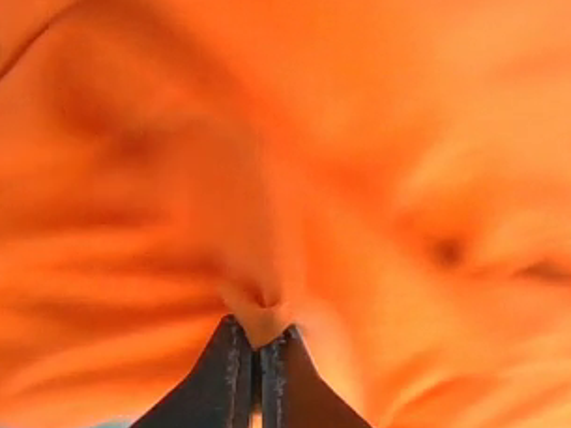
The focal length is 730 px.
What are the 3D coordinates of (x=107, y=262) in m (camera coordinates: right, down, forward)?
(-0.050, 0.014, 0.203)

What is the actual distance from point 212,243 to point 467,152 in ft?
0.275

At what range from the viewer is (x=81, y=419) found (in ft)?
0.711

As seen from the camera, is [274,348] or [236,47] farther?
[236,47]

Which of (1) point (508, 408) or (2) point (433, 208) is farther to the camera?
(1) point (508, 408)

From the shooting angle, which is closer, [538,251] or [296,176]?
[296,176]

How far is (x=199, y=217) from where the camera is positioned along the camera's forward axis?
204 millimetres

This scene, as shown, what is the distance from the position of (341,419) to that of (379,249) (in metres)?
0.140

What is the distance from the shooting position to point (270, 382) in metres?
0.106

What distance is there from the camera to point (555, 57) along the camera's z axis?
0.226 metres

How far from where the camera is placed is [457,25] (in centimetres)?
21.0

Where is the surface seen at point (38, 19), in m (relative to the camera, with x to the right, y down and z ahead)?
(-0.059, -0.046, 0.172)

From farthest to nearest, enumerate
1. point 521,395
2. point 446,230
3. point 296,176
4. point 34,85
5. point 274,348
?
1. point 521,395
2. point 446,230
3. point 296,176
4. point 34,85
5. point 274,348

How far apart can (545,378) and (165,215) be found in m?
0.165

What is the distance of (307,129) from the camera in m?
0.210

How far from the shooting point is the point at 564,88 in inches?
9.14

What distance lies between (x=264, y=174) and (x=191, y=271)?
0.035 metres

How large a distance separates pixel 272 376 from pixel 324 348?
0.128 m

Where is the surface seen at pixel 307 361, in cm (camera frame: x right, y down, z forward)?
(0.3, 2.4, 11.6)

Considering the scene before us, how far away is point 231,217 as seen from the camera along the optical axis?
205mm

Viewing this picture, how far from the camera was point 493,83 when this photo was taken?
0.222 metres

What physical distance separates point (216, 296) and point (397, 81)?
0.081 m

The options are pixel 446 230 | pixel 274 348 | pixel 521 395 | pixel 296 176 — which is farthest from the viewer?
pixel 521 395
